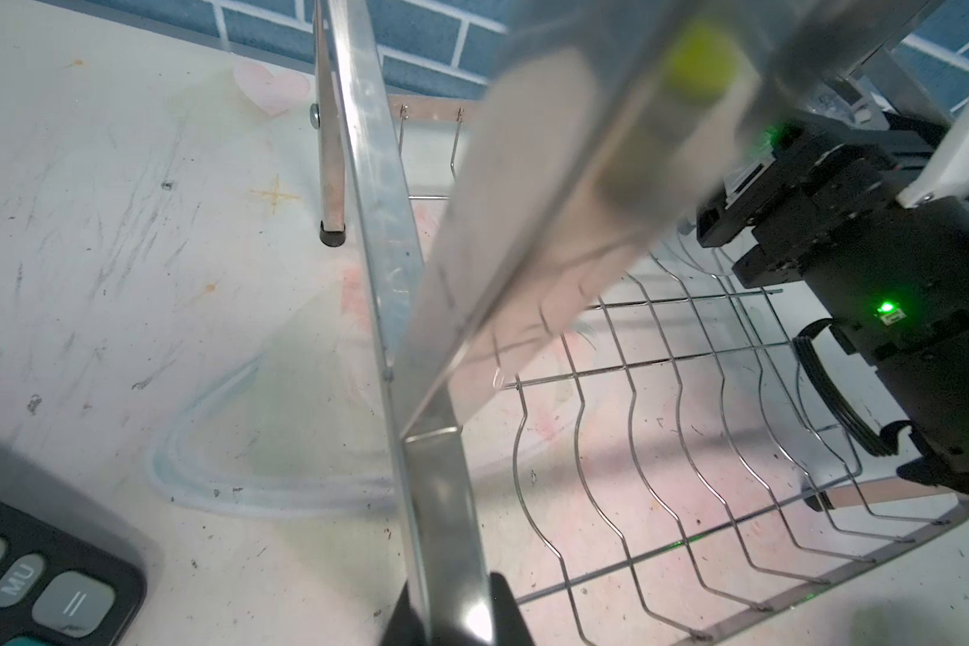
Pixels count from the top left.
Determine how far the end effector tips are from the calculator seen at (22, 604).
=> 173 mm.
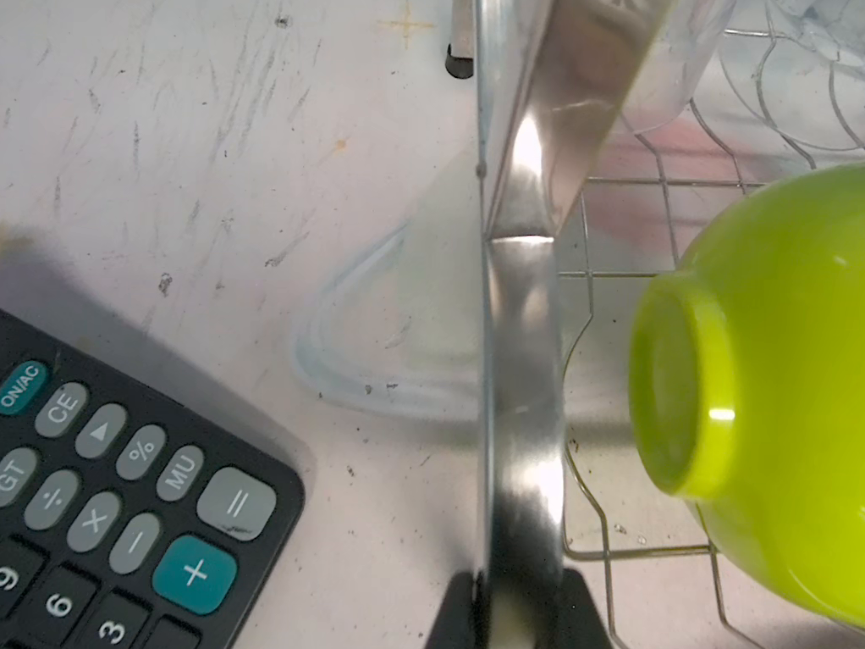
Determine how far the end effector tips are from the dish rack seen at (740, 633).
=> 168 mm.
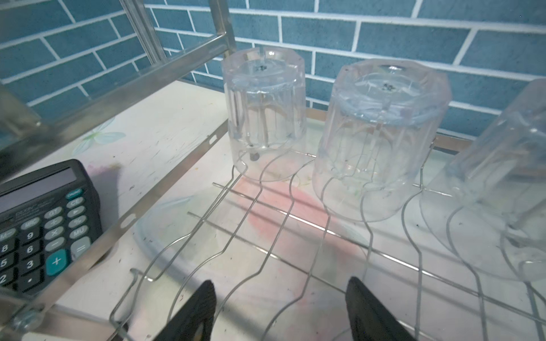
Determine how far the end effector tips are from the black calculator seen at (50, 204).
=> 274 mm.
